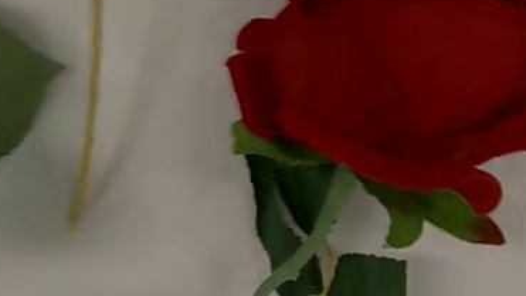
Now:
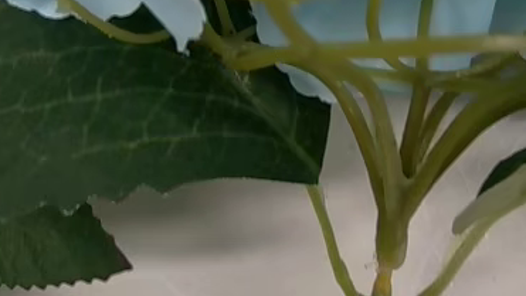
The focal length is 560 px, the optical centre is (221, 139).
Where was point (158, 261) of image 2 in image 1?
out of view
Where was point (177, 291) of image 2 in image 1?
out of view
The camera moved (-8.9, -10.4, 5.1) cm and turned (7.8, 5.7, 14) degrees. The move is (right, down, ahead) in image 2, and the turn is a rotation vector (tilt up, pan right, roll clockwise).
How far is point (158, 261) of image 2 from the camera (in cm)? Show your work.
Same point in image 1: out of view, so can't triangulate
Depth by eye: about 12.9 cm
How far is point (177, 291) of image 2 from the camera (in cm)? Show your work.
Same point in image 1: out of view, so can't triangulate
Depth by eye: about 13.0 cm
